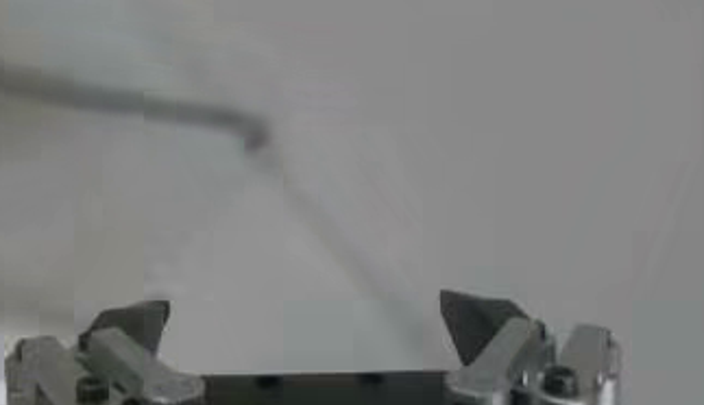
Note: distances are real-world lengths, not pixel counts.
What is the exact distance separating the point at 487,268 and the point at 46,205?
0.266 m

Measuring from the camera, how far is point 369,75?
0.422 metres

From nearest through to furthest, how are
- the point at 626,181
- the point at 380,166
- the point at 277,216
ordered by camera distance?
the point at 626,181
the point at 380,166
the point at 277,216

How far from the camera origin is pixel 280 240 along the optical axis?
488 mm

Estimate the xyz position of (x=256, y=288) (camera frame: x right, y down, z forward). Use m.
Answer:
(-0.061, 0.053, 0.449)

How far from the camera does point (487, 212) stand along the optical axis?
0.402 metres

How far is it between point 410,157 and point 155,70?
209 mm

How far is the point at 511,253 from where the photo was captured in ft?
1.303

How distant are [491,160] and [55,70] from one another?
0.312 metres

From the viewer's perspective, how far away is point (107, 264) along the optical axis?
418 millimetres

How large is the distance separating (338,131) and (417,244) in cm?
8.5

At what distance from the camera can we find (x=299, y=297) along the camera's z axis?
0.459m

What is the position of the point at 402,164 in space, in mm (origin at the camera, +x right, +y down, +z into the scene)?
(28, -23, 426)

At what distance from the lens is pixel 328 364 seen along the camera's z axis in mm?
430

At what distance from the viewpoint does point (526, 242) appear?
39.1cm

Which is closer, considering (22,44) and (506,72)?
(506,72)

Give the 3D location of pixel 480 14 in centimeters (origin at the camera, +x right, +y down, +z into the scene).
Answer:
(6.9, -10.3, 39.2)

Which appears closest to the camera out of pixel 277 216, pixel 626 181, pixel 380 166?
pixel 626 181

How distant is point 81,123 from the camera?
0.495 meters

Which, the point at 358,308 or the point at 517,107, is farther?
the point at 358,308

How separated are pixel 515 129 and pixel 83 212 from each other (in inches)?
10.35

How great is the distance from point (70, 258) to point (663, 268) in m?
0.318

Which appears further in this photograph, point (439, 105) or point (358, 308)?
point (358, 308)
